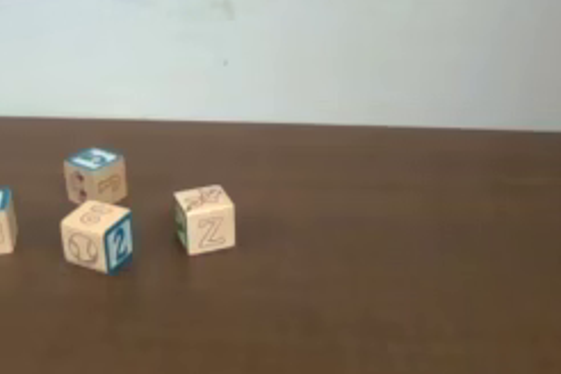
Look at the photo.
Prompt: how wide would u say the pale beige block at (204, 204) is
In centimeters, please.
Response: 3.6

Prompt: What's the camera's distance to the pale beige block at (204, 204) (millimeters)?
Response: 448

